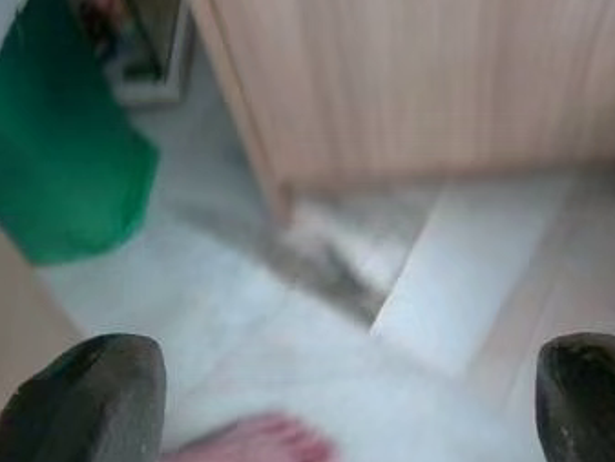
If I'm looking through this camera, how far away is the spot at pixel x=176, y=296 in m? No need to be exact.
Roughly 0.79 m from the viewpoint.

If I'm looking through this camera, how far away is the spot at pixel x=234, y=70 in m? No need to be exact.
Roughly 0.63 m from the viewpoint.

If I'm looking through this camera, how far away is the spot at pixel x=435, y=48 in m? No need to be exact.
Roughly 0.60 m from the viewpoint.

If I'm looking through this camera, how far away is the spot at pixel x=455, y=148 in m? No need to be exact.
Roughly 0.74 m from the viewpoint.

If I'm looking through this camera, how far away is the spot at pixel x=278, y=194 in m? No need to be exact.
Roughly 0.79 m from the viewpoint.

If I'm looking through this camera, how far away is the spot at pixel x=252, y=271 in m? No need to be exact.
Roughly 0.79 m from the viewpoint.

